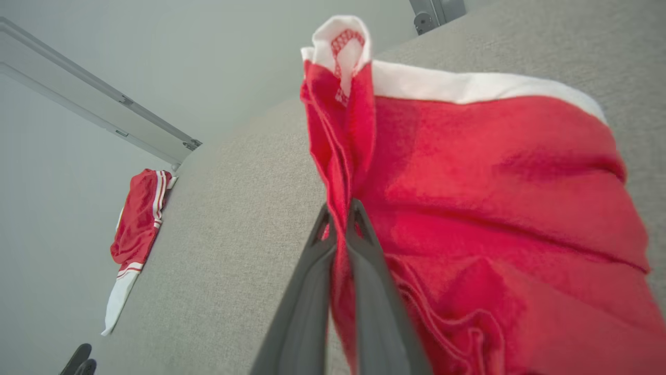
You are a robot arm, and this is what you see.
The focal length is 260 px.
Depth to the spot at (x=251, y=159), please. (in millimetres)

Roughly 368 millimetres

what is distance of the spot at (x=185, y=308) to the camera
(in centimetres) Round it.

Roughly 30 centimetres

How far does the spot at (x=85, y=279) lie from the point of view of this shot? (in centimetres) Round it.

Roughly 75 centimetres

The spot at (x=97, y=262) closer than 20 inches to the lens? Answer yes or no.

No

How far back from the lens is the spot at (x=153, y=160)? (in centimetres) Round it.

Roughly 96 centimetres

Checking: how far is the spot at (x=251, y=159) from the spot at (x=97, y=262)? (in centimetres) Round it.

Roughly 80 centimetres

